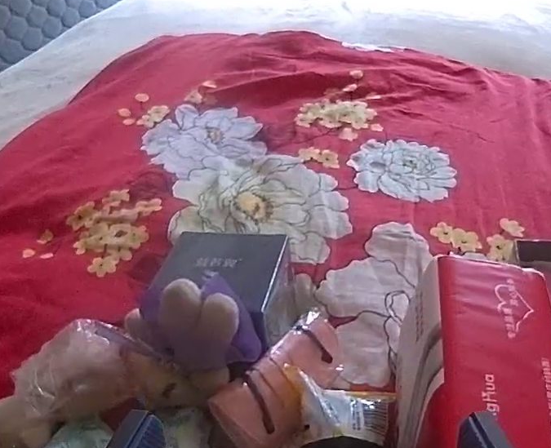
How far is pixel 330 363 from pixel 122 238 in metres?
0.214

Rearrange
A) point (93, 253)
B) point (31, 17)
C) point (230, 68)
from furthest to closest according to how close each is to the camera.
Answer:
point (31, 17) → point (230, 68) → point (93, 253)

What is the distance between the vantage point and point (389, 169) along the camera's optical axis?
48.0 centimetres

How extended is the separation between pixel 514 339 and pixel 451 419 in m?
0.057

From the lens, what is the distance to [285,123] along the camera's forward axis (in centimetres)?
55.7

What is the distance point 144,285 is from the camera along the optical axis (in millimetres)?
379

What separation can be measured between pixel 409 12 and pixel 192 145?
23.42 inches

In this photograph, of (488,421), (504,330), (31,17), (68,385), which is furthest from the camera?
(31,17)

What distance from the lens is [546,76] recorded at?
67.4 centimetres

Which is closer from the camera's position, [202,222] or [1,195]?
[202,222]

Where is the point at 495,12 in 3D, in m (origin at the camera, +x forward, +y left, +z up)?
(0.939, -0.455, 0.466)

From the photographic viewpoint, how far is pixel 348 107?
0.571m

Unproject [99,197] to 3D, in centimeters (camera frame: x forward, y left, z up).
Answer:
(45.6, 16.5, 2.8)

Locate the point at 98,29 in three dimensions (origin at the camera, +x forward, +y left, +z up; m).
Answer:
(0.892, 0.346, 0.384)

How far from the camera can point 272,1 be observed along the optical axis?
959 millimetres

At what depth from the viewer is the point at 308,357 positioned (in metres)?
0.282

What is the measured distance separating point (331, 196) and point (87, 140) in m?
0.284

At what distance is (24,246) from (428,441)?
37.9cm

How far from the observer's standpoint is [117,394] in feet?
0.843

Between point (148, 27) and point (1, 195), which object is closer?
point (1, 195)

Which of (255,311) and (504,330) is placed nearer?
(504,330)

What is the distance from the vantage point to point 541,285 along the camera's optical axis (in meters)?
0.245

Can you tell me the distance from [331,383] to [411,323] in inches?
2.60
